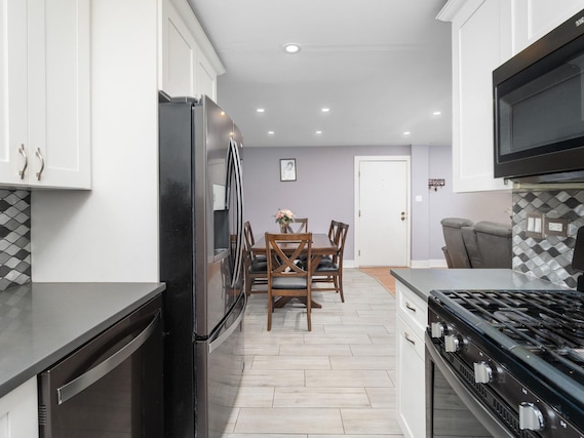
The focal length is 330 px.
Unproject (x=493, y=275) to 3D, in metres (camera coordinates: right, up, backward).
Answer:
(1.01, -0.28, -1.66)

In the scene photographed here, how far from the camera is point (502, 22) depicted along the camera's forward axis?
1.36 metres

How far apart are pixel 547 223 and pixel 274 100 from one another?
9.43ft

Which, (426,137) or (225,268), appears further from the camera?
(426,137)

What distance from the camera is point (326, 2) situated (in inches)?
74.2

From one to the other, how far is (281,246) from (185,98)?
7.62ft

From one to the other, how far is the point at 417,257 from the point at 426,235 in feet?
1.58

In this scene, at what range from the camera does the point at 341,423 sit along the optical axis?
1.85m

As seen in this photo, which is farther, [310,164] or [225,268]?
[310,164]

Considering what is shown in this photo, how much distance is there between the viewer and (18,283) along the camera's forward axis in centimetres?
147

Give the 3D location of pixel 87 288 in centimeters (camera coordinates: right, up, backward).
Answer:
(-88, -30, -143)

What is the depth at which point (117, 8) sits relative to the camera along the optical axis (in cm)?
153

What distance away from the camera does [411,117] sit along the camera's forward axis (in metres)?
4.39

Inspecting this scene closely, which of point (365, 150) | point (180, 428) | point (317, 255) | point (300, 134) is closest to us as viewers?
point (180, 428)

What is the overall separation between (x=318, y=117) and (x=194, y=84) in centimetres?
255

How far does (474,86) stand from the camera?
1.57m

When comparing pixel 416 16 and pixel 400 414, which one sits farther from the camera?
pixel 416 16

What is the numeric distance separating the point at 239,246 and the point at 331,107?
264 cm

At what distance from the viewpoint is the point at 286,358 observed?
2623mm

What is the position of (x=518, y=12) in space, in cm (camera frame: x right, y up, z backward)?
(87, 79, -127)

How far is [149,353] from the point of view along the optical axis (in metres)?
1.34

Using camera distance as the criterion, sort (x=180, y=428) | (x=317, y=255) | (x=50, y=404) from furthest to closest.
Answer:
(x=317, y=255)
(x=180, y=428)
(x=50, y=404)

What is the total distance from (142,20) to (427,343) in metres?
1.85
